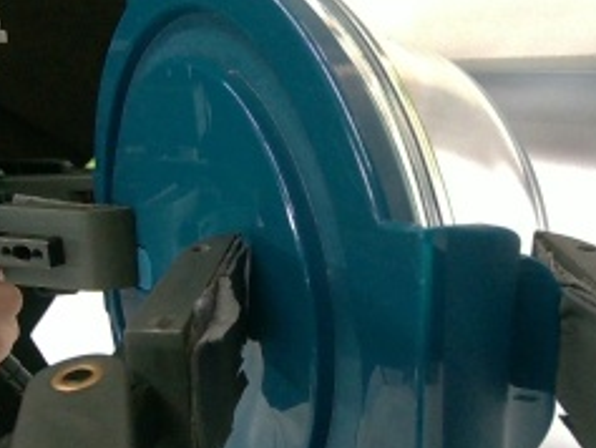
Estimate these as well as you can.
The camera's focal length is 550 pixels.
Question: What's the camera's distance to the clip located at [476, 356]?
Answer: ~7.1 cm

Question: What's the camera's distance to the surface at [204, 49]?
Answer: ~11.4 cm

Question: What's the camera's distance to the surface at [280, 242]?
Answer: ~9.0 cm

Question: What's the camera's distance to the surface at [416, 434]?
Answer: ~7.1 cm

Question: What's the camera's distance to the surface at [335, 351]?
Answer: ~8.3 cm

Question: What's the camera's distance to the surface at [559, 275]?
Answer: ~8.1 cm

Question: Say how far the clip located at [476, 356] is from the surface at [559, 275].
Answer: ~2.2 cm

Question: I'd like the distance from the camera to the surface at [373, 1].
Answer: ~36.6 cm

